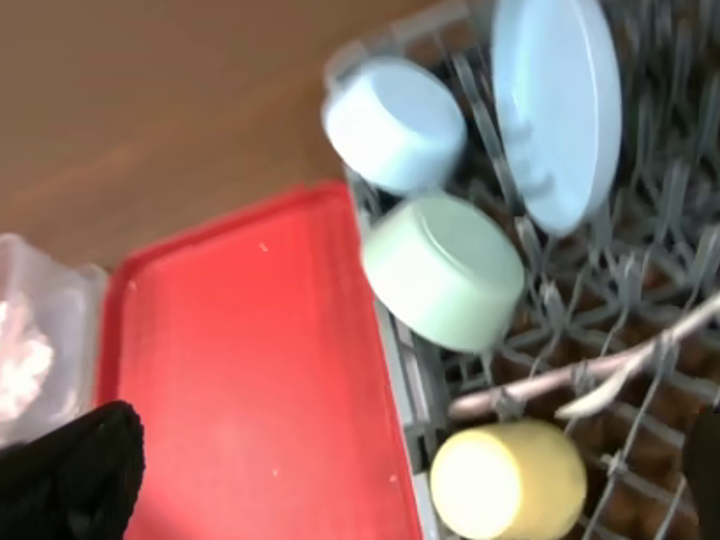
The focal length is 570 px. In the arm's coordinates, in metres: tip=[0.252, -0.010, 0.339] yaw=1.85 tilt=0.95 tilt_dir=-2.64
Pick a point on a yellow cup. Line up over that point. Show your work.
Yellow cup: at (506, 479)
Where the gripper would land: (552, 495)
Gap right in the picture: about -0.022 m
Gap up in the picture: about 0.007 m
Picture right, in the arm's axes = (cos(yaw), sin(yaw)) = (cos(1.85), sin(1.85)) = (-0.276, 0.961)
Picture up, in the arm's axes = (-sin(yaw), cos(yaw)) = (-0.961, -0.276)
Move = gap right * picture right + gap up * picture up = -0.022 * (-0.276, 0.961) + 0.007 * (-0.961, -0.276) = (-0.001, -0.023) m
New position = tip + move = (0.252, -0.010) + (-0.001, -0.023) = (0.251, -0.033) m
Distance to move = sqrt((-0.001)^2 + (-0.023)^2) = 0.023 m
Lined up before the move (within 0.02 m)? 0.023 >= 0.02, so no
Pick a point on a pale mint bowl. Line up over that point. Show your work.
Pale mint bowl: at (444, 266)
Where the gripper would land: (552, 495)
Gap right in the picture: about -0.050 m
Gap up in the picture: about 0.128 m
Picture right, in the arm's axes = (cos(yaw), sin(yaw)) = (cos(1.85), sin(1.85)) = (-0.276, 0.961)
Picture up, in the arm's axes = (-sin(yaw), cos(yaw)) = (-0.961, -0.276)
Move = gap right * picture right + gap up * picture up = -0.050 * (-0.276, 0.961) + 0.128 * (-0.961, -0.276) = (-0.109, -0.083) m
New position = tip + move = (0.252, -0.010) + (-0.109, -0.083) = (0.143, -0.093) m
Distance to move = sqrt((-0.109)^2 + (-0.083)^2) = 0.137 m
Lined up before the move (within 0.02 m)? 0.137 >= 0.02, so no
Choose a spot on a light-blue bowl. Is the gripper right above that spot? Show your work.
Light-blue bowl: at (395, 129)
Where the gripper would land: (552, 495)
Gap right in the picture: about -0.089 m
Gap up in the picture: about 0.250 m
Picture right, in the arm's axes = (cos(yaw), sin(yaw)) = (cos(1.85), sin(1.85)) = (-0.276, 0.961)
Picture up, in the arm's axes = (-sin(yaw), cos(yaw)) = (-0.961, -0.276)
Move = gap right * picture right + gap up * picture up = -0.089 * (-0.276, 0.961) + 0.250 * (-0.961, -0.276) = (-0.216, -0.155) m
New position = tip + move = (0.252, -0.010) + (-0.216, -0.155) = (0.036, -0.165) m
Distance to move = sqrt((-0.216)^2 + (-0.155)^2) = 0.266 m
Lined up (within 0.02 m)? 0.266 >= 0.02, so no
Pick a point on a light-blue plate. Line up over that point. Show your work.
Light-blue plate: at (560, 83)
Where the gripper would land: (552, 495)
Gap right in the picture: about 0.035 m
Gap up in the picture: about 0.275 m
Picture right, in the arm's axes = (cos(yaw), sin(yaw)) = (cos(1.85), sin(1.85)) = (-0.276, 0.961)
Picture up, in the arm's axes = (-sin(yaw), cos(yaw)) = (-0.961, -0.276)
Move = gap right * picture right + gap up * picture up = 0.035 * (-0.276, 0.961) + 0.275 * (-0.961, -0.276) = (-0.274, -0.042) m
New position = tip + move = (0.252, -0.010) + (-0.274, -0.042) = (-0.022, -0.052) m
Distance to move = sqrt((-0.274)^2 + (-0.042)^2) = 0.277 m
Lined up before the move (within 0.02 m)? 0.277 >= 0.02, so no
